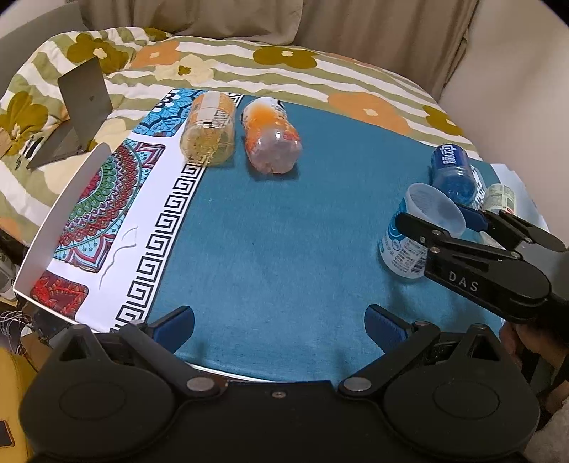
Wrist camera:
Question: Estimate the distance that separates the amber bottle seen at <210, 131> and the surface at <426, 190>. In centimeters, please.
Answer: 22.2cm

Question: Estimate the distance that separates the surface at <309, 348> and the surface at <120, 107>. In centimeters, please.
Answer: 90.0cm

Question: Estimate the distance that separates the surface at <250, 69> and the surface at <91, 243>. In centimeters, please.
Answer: 91.6cm

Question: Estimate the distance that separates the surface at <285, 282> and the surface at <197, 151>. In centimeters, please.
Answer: 17.0cm

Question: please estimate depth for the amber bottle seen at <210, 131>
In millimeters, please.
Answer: 253mm

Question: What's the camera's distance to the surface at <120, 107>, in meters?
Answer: 0.669m

